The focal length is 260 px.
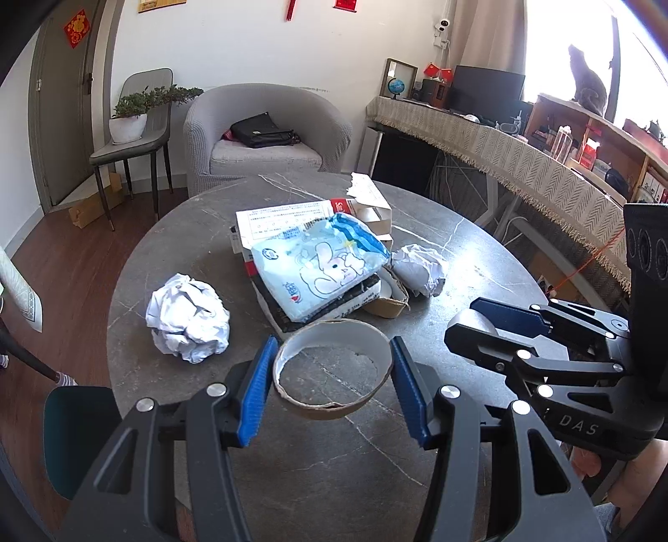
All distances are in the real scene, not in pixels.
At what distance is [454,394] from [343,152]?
1109 mm

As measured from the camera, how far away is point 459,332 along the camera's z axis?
126mm

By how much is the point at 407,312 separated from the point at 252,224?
138mm

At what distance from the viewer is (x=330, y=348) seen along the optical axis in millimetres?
163

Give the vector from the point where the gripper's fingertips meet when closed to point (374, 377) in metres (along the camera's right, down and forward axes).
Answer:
(0.027, 0.029, 0.021)

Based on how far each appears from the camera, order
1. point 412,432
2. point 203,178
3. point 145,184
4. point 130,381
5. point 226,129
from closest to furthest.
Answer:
point 412,432 → point 130,381 → point 203,178 → point 226,129 → point 145,184

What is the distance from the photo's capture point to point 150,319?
12.5cm

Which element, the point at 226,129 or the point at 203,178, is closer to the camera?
the point at 203,178

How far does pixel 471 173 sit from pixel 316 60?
1179 millimetres

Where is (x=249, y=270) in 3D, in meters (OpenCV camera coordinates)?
(-0.064, -0.004, 0.193)

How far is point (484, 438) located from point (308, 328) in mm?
90

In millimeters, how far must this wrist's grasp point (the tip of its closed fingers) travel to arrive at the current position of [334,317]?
28

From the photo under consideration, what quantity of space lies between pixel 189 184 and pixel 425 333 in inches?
42.16

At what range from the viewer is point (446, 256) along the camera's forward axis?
27.9 centimetres

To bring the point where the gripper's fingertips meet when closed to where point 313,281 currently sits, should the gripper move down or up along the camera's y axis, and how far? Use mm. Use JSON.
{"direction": "up", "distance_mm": 32}

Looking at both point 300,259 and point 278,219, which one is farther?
point 278,219

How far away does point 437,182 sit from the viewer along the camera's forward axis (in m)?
1.601

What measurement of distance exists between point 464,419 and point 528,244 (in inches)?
47.44

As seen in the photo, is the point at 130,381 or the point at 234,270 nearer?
the point at 130,381

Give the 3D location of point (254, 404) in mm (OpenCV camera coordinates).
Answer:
(-27, 44, 77)

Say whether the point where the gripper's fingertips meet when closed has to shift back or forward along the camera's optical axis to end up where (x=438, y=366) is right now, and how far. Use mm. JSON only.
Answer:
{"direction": "forward", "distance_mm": 33}

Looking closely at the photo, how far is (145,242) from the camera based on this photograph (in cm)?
20.6

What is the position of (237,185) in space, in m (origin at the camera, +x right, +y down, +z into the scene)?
(-0.132, -0.127, 0.326)

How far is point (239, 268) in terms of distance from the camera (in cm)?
20.5

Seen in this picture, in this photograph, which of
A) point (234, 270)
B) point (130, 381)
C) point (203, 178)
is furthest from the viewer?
point (203, 178)

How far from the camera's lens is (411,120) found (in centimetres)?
113.1

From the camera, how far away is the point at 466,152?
0.859m
